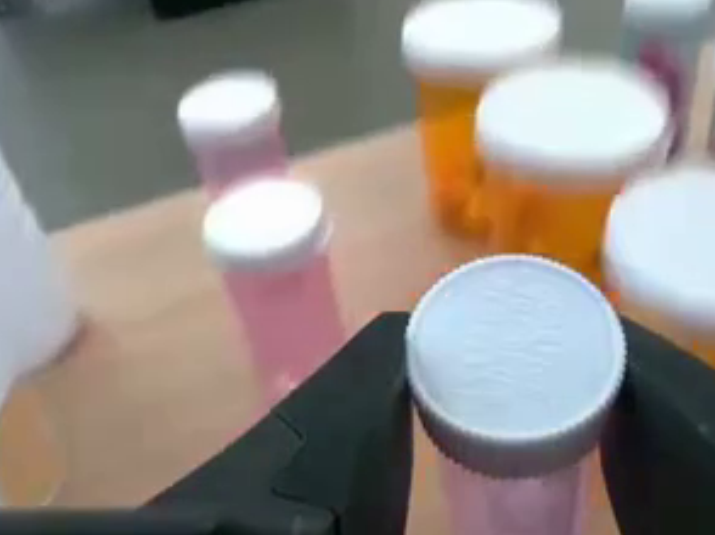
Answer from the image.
(1) Please check if the white cap seen at (514,339)'s width goes beyond 1 cm. (Y/N)
Solution: Y
